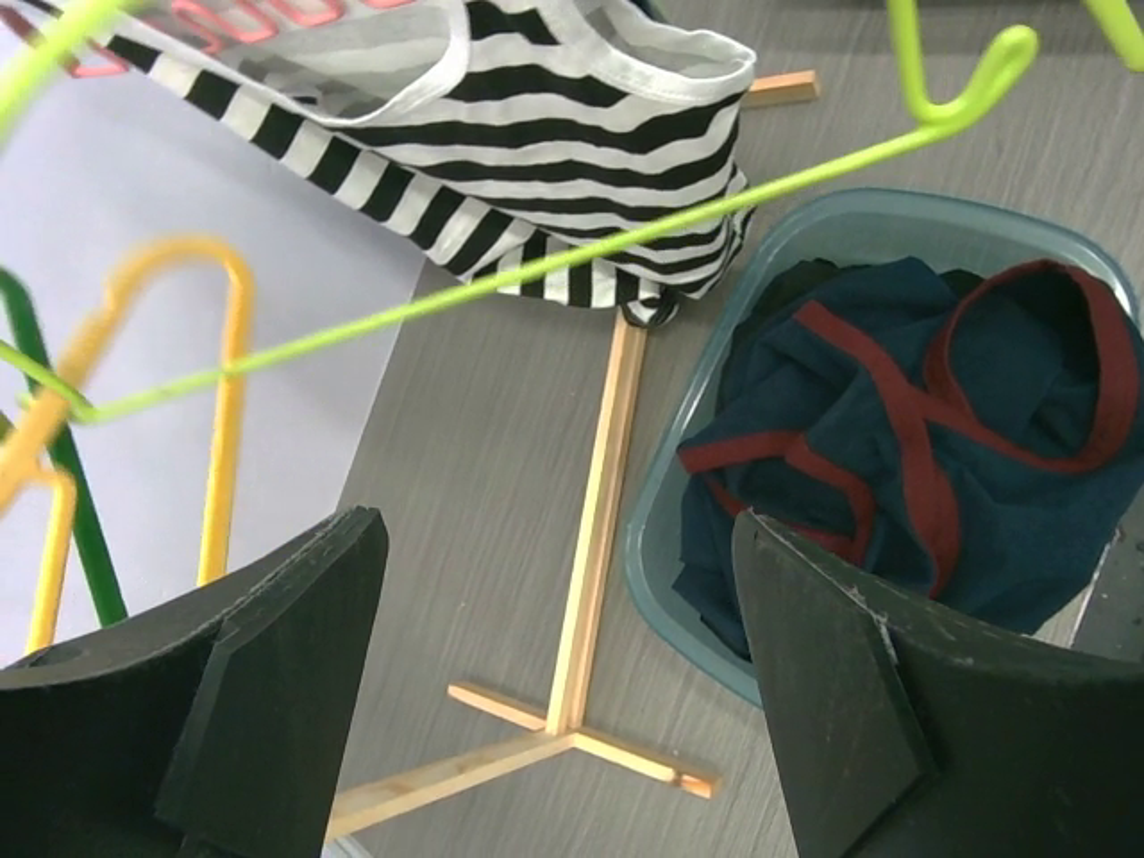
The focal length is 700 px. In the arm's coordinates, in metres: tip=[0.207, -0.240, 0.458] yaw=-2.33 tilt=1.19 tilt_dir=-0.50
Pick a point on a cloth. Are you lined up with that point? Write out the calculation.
Cloth: pixel (951, 438)
Going straight down, the gripper lands at: (885, 577)
Gap right in the image ≈ 0.061 m
Gap up in the image ≈ 0.073 m
Image right, in the arm's axes = (cos(yaw), sin(yaw)) = (cos(-2.33), sin(-2.33)) = (-0.688, -0.725)
Image up, in the arm's axes = (-sin(yaw), cos(yaw)) = (0.725, -0.688)
Move = gap right × image right + gap up × image up = 0.061 × (-0.688, -0.725) + 0.073 × (0.725, -0.688) = (0.011, -0.094) m
Goal = tip + move = (0.207, -0.240) + (0.011, -0.094) = (0.218, -0.334) m
Length of the move = √(0.011² + (-0.094)²) = 0.095 m
Lined up (within 0.02 m)? 0.095 ≥ 0.02, so no
